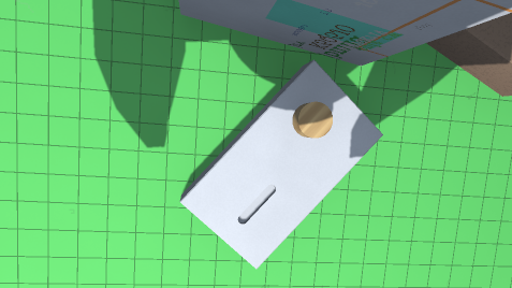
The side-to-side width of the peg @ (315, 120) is 0.016 m.
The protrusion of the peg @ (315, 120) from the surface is 0.011 m.
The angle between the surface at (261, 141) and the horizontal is 0°.
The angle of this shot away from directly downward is 9°.
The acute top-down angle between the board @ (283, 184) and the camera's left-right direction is 46°.
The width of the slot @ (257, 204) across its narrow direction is 0.005 m.
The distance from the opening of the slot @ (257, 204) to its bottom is 0.003 m.
